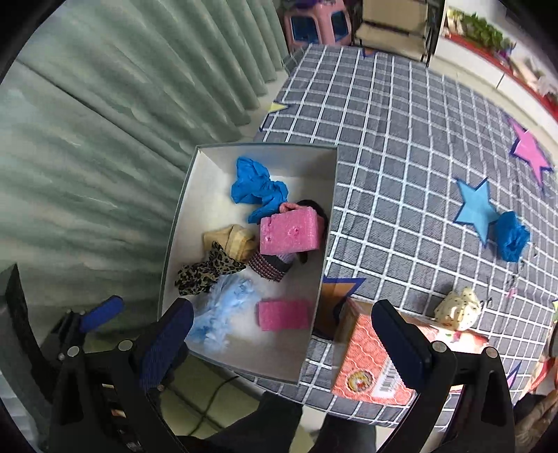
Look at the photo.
Question: Does the spot at (120, 273) appear closer to the camera than the spot at (386, 150) in this picture? Answer yes or no.
Answer: no

Question: Work out how far the spot at (221, 364) is from the camera's viewpoint. In millimeters, please. Reply in plain English.
Answer: From where the picture was taken, the spot at (221, 364) is about 219 mm away.

Question: the spot at (266, 66) further than 700 mm from cam
Answer yes or no.
Answer: yes

